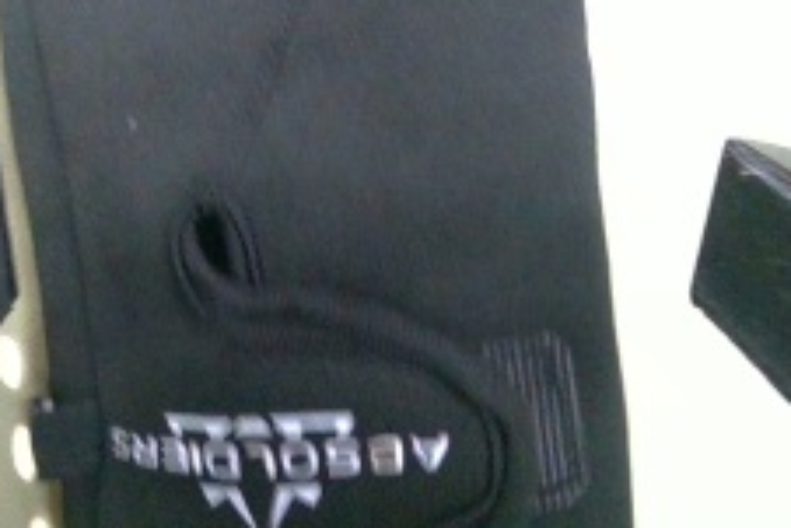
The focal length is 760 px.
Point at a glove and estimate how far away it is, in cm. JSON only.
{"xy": [327, 428], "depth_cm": 10.4}
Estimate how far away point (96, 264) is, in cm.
11.7
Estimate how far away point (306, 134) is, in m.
0.109
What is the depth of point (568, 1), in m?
0.112
